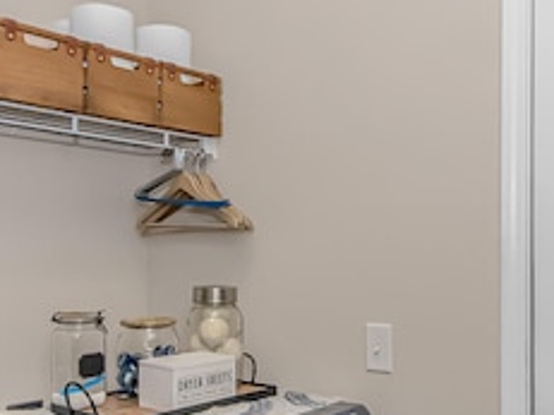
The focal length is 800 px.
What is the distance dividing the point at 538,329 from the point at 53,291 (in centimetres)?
121

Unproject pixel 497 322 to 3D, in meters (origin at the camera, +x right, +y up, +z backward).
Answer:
(0.47, -0.25, -1.69)

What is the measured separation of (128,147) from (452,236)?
982 millimetres

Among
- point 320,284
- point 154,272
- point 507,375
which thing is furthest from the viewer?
point 154,272

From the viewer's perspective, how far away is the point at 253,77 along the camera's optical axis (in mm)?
2156

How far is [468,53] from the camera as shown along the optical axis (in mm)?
1757

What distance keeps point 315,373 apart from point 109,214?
0.73 meters

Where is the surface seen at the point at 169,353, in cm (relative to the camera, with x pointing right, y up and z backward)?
(-27, -36, -199)

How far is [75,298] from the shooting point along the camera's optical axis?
2157 mm

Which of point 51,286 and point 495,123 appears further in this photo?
point 51,286

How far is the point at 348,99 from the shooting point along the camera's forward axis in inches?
77.1

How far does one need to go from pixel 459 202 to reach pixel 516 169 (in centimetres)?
15

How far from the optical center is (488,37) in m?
1.73

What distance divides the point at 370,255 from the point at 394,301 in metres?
0.12

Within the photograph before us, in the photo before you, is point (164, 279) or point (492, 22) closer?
point (492, 22)

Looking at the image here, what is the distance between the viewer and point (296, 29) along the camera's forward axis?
207 cm

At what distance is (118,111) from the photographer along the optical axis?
1.92 meters

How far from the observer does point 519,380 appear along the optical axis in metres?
1.65

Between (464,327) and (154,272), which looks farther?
(154,272)

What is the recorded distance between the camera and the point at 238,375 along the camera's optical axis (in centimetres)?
209

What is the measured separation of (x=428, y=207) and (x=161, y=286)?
2.87ft

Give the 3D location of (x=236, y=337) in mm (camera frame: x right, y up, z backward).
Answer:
(-104, -337, -2084)

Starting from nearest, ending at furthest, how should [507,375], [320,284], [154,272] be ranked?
1. [507,375]
2. [320,284]
3. [154,272]
